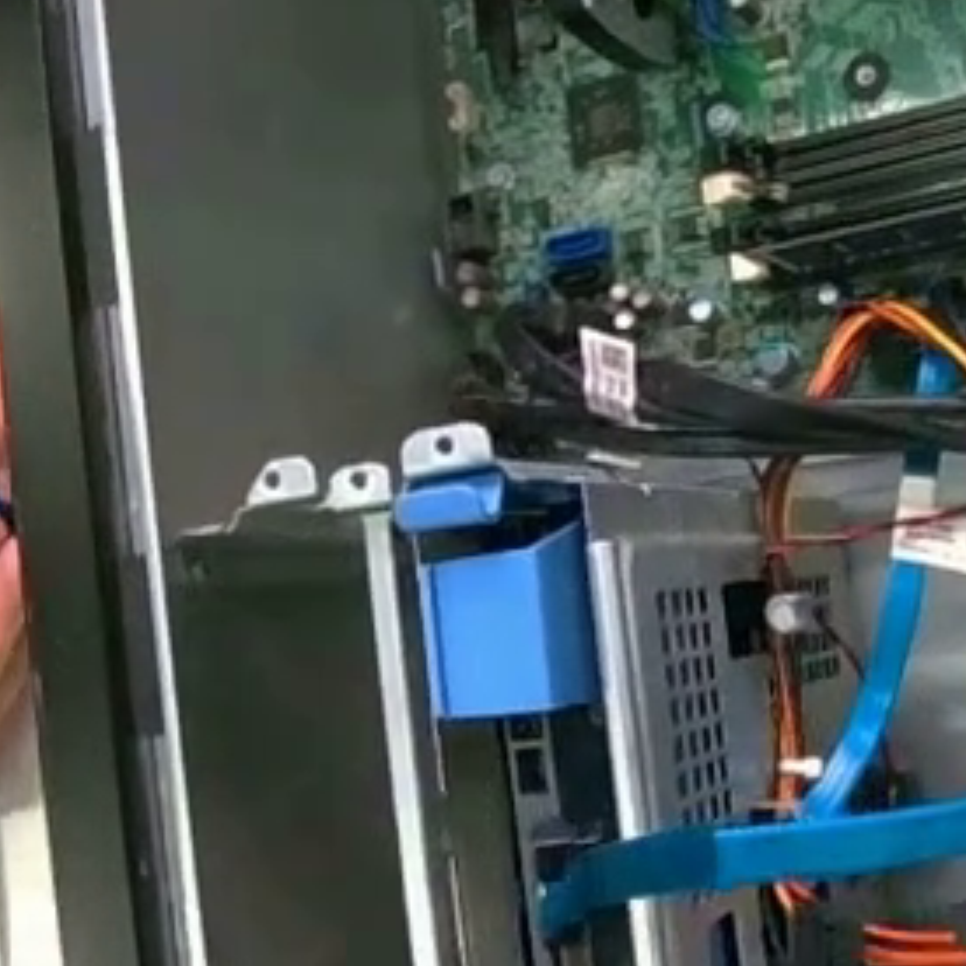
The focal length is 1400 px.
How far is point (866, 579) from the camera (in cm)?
35.6
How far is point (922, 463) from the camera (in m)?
0.298
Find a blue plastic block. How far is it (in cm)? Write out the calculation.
Position in the image: (509, 610)
Opposite edges: (427, 631), (590, 614)
Apparent size = sqrt((590 - 427)^2 + (631 - 614)^2) = 164 px
Actual size ≈ 2.7 cm
Depth = focal length * actual size / apparent size = 1400 * 2.7 / 164 = 23.0 cm
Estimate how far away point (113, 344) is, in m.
0.246
